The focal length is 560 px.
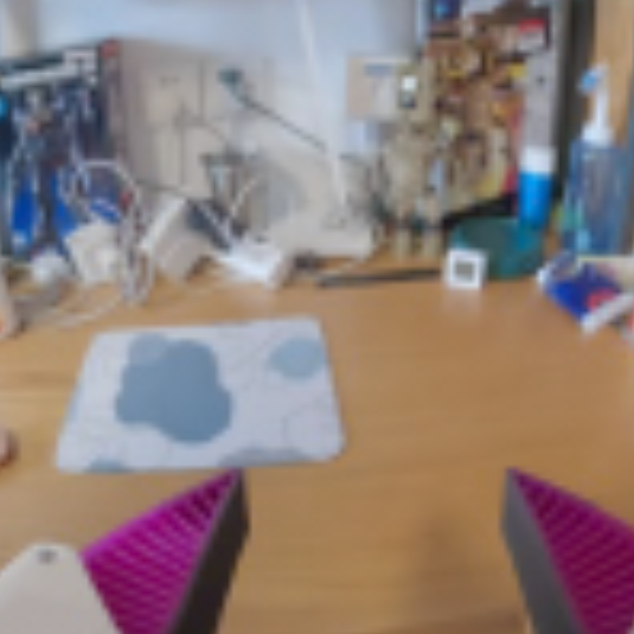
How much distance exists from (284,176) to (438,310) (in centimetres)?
33.2

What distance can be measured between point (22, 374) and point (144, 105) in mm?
413

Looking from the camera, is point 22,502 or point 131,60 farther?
point 131,60

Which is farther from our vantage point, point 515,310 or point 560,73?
point 560,73

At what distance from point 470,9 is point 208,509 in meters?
0.693

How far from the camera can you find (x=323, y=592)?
360 mm

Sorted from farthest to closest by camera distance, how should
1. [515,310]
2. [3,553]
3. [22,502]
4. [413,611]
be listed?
[515,310]
[22,502]
[3,553]
[413,611]

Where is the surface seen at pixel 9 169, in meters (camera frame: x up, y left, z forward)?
(0.198, 0.448, 0.698)

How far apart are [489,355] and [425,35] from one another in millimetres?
411

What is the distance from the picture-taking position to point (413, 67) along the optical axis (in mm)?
603

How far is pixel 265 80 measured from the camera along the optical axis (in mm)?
737

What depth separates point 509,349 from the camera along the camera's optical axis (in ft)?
1.869

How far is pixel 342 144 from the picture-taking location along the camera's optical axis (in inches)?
29.26

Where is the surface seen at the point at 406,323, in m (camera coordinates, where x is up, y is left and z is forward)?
(-0.008, -0.099, 0.622)

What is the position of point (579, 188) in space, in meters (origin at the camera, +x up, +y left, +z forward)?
(0.165, -0.346, 0.670)

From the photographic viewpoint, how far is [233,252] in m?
0.707

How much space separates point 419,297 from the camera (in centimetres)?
66.4

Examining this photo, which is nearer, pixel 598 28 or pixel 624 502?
pixel 624 502

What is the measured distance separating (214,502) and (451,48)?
67.7 centimetres

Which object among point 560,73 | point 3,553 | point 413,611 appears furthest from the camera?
point 560,73

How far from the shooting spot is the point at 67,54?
619 millimetres

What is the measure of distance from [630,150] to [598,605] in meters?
0.672

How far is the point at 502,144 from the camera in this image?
2.404 ft
